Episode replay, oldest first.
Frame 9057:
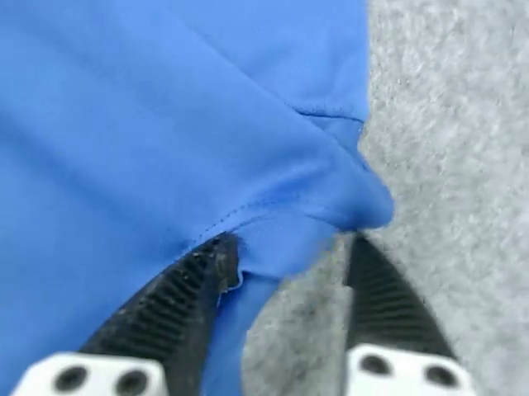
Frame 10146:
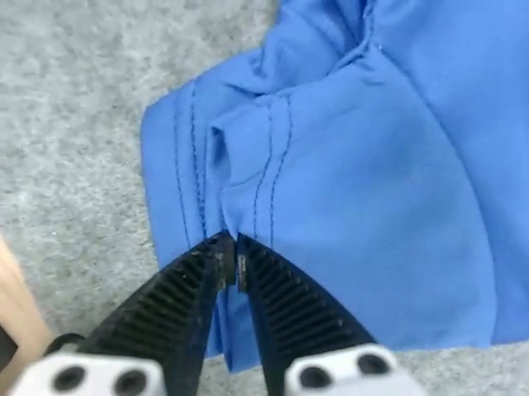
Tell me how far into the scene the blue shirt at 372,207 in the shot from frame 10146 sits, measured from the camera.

0.13 metres

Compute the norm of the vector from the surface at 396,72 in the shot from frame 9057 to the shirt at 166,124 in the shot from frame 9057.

0.09 metres

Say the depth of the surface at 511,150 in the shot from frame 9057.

0.16 metres

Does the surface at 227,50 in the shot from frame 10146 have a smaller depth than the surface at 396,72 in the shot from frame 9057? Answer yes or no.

yes

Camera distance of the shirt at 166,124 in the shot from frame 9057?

0.12 metres

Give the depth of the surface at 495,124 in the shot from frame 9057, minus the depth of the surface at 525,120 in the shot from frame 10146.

0.04 metres

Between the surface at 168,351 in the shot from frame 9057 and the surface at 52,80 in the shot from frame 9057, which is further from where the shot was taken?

the surface at 52,80 in the shot from frame 9057

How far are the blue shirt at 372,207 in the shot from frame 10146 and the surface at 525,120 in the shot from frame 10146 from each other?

0.05 metres

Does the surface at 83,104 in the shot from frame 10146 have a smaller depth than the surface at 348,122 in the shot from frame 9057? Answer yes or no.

yes

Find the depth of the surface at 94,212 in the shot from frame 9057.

0.12 metres

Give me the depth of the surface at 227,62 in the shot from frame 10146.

0.11 metres

